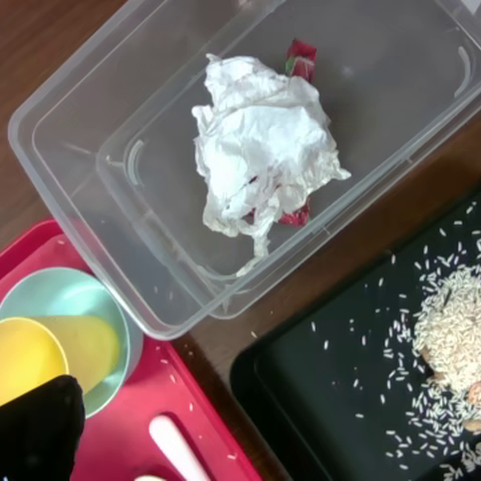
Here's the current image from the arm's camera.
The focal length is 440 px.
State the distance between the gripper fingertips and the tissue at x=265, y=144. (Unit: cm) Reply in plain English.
Distance from the claw tips to the tissue at x=265, y=144 is estimated at 24.2 cm.
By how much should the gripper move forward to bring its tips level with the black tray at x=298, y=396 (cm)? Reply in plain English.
The black tray at x=298, y=396 lies ahead of the gripper tips, along the gripper axis, by 19.4 cm.
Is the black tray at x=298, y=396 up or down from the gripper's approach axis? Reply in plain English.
To aim directly at the black tray at x=298, y=396, the end effector must shift, in its own frame, down.
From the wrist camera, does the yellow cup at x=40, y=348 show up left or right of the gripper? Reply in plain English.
In the photo, the yellow cup at x=40, y=348 is found to the left of the gripper.
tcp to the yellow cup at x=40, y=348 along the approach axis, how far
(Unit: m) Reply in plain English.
The approach depth from the fingertips to the yellow cup at x=40, y=348 is about 0.190 m.
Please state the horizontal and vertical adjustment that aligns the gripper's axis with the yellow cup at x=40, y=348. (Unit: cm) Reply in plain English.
To center the yellow cup at x=40, y=348 on the tool axis, the gripper moves 19.1 cm left and 14.0 cm down.
